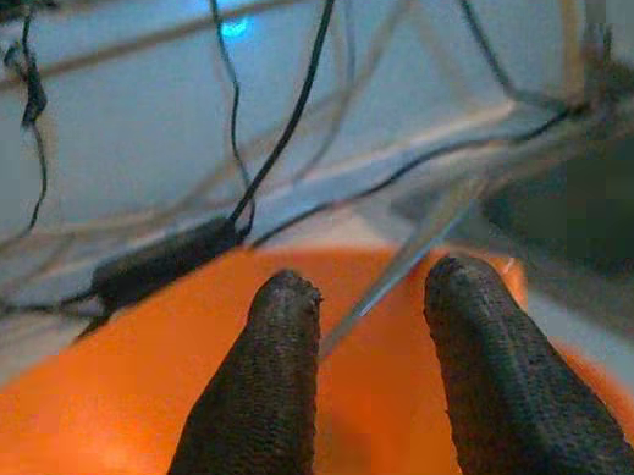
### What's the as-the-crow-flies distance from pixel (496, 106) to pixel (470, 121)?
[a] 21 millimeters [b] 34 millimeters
[b] 34 millimeters

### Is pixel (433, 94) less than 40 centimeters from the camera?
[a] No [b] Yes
[a] No

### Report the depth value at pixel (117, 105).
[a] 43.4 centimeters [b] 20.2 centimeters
[a] 43.4 centimeters

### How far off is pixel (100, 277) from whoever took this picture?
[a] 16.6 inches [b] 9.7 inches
[a] 16.6 inches

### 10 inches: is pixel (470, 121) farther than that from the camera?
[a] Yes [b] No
[a] Yes

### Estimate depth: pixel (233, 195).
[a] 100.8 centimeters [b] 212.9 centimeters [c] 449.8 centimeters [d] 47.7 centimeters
[d] 47.7 centimeters

